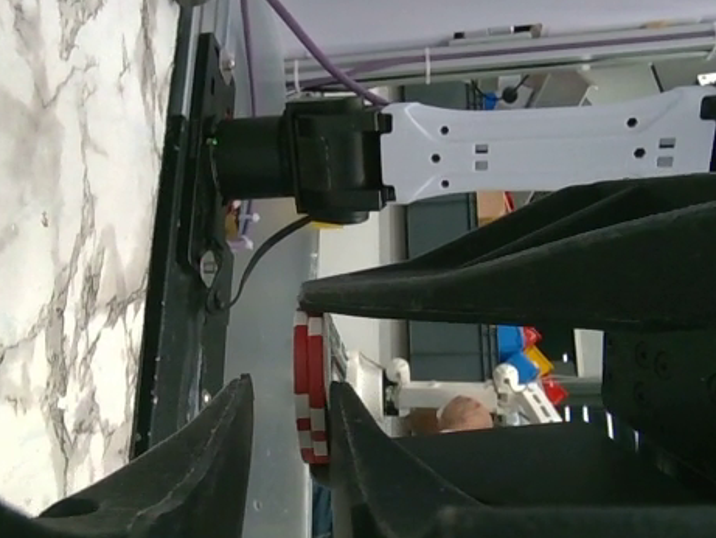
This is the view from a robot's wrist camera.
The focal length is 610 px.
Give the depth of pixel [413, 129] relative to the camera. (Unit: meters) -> 0.414 meters or so.
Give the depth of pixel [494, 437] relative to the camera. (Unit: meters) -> 0.149 meters or so.
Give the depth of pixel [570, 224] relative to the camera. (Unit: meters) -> 0.138 meters or so.
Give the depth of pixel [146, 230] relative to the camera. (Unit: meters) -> 0.369 meters or so.
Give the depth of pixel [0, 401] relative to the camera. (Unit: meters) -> 0.224 meters or so.
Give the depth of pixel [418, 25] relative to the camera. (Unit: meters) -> 0.783 meters or so.
